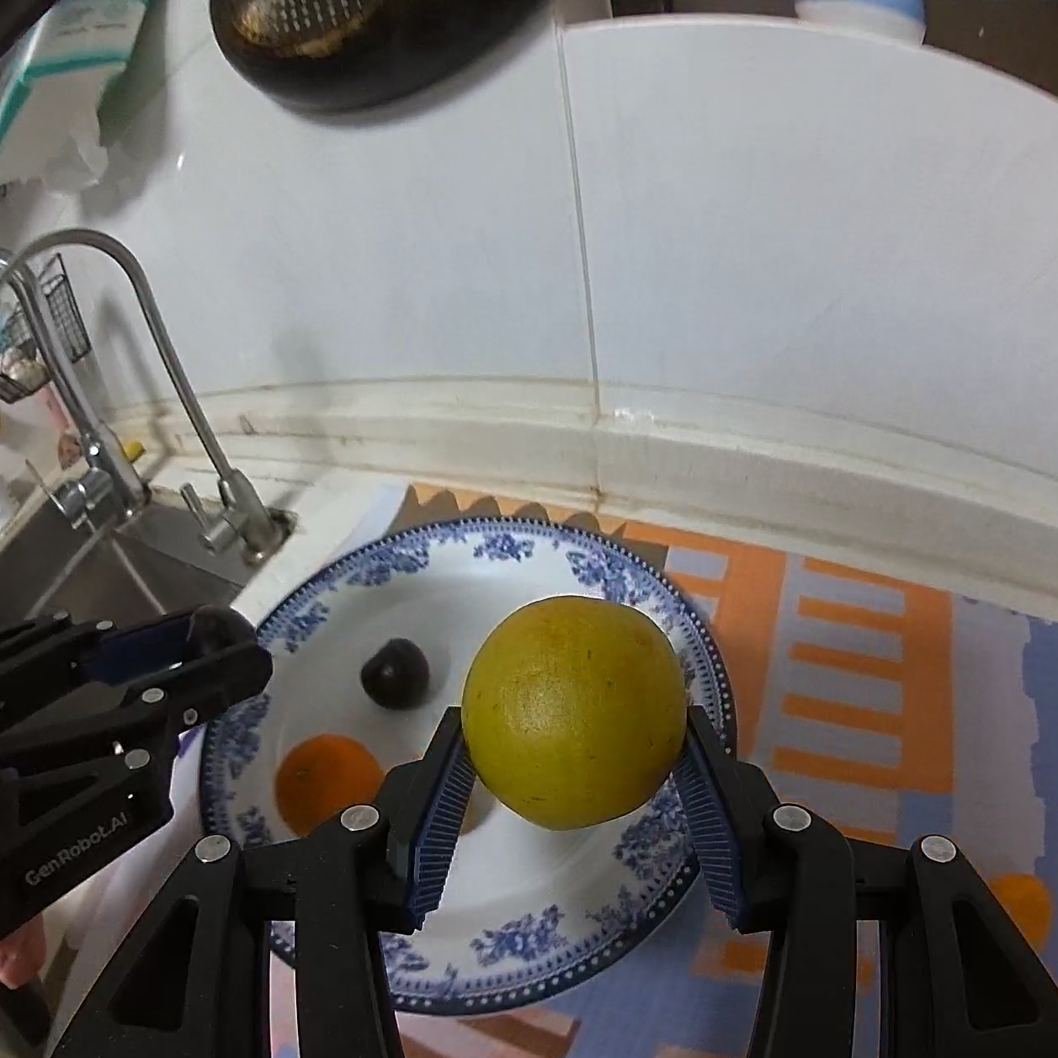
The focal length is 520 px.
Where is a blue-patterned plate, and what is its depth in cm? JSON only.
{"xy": [540, 910], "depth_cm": 13.5}
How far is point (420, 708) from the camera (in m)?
0.195
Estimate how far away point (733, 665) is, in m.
0.198
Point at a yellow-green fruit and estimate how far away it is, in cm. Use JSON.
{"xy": [573, 693], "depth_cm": 8.9}
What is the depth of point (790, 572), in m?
0.224
